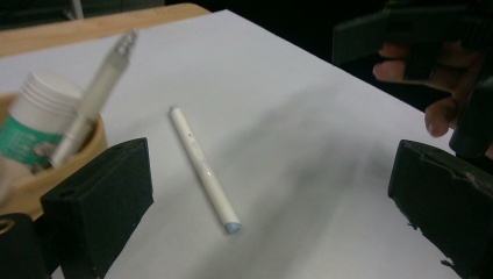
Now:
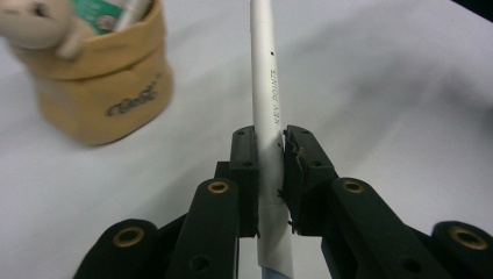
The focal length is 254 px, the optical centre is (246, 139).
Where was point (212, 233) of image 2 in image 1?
on the gripper
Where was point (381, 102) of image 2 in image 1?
[322, 184]
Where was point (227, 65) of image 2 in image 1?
[175, 161]
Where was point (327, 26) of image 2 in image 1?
[268, 113]
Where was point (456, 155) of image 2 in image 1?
[391, 228]
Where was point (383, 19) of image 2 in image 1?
[315, 103]
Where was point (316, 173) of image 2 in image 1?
on the gripper
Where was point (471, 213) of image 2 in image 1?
out of view
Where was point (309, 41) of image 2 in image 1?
[253, 129]
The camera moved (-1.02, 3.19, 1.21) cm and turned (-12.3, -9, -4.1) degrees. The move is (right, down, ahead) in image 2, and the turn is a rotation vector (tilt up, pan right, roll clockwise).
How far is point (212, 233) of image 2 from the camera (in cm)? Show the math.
Same point in image 1: it moves with the camera, so can't triangulate
Depth by eye ~ 5.5 cm
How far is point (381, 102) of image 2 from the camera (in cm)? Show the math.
Same point in image 1: (322, 184)
Lens distortion: small
With the camera's turn undone = (322, 184) rotated by (12.3, 9, 4.1) degrees = (365, 137)
Parallax in y = 137 - 102 = 35 px
Pixels from centre = 137 - 139 = -2 px
Depth = (focal length * move down - pixels from centre * move ahead) / parallax = (254 * 3.19 - (-2) * 1.21) / 35 = (810.26 - (-2.42)) / 35 = 812.68 / 35 = 23.2 cm
